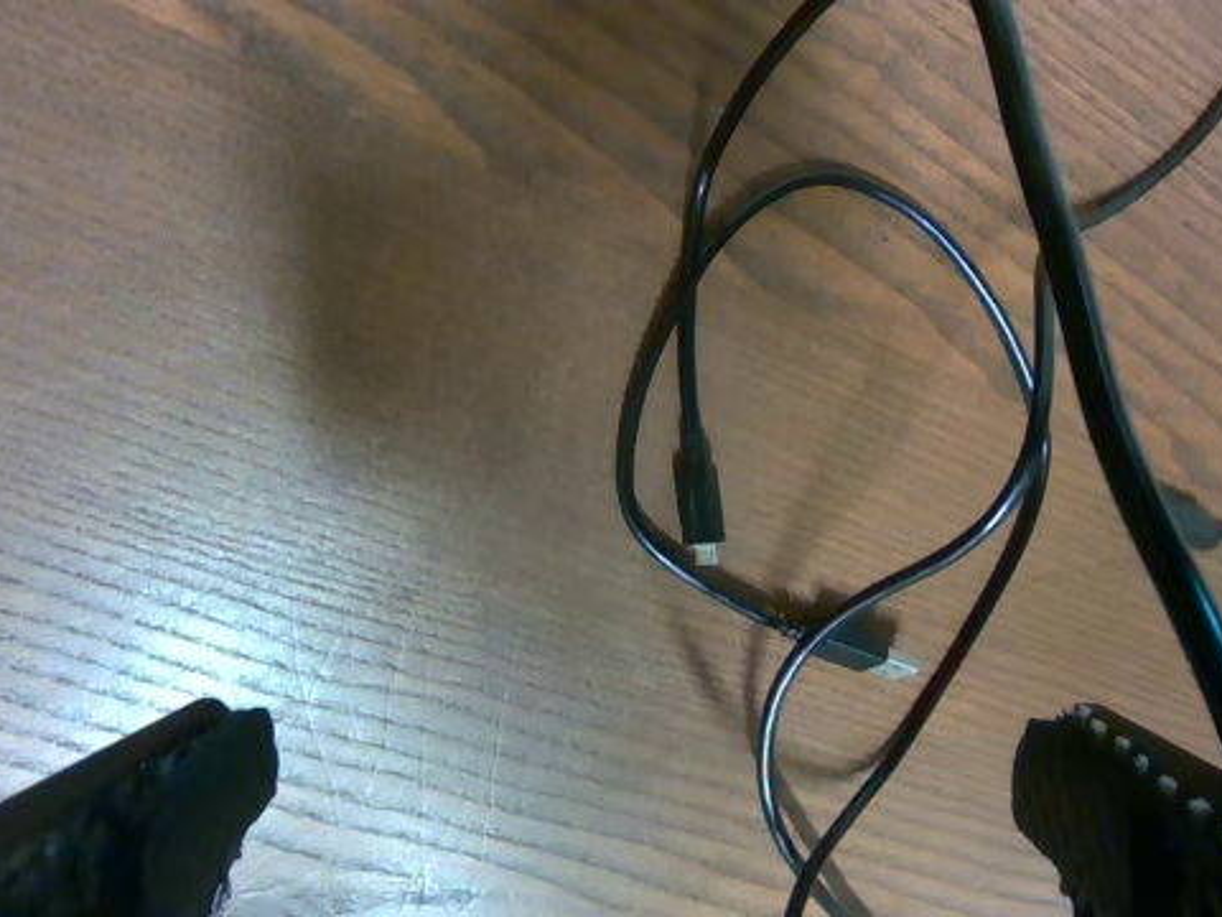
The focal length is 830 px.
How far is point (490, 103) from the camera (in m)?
0.202
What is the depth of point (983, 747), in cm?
27.1
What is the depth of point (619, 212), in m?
0.215
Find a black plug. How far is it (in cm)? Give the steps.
Position in the image: (691, 462)
Edge pixels: (690, 435), (706, 563)
Size in pixels = √((706 - 690)² + (563 - 435)²) = 129 px
Physical size ≈ 3.6 cm
Depth = focal length · physical size / size in pixels = 830 · 3.6 / 129 = 23.2 cm
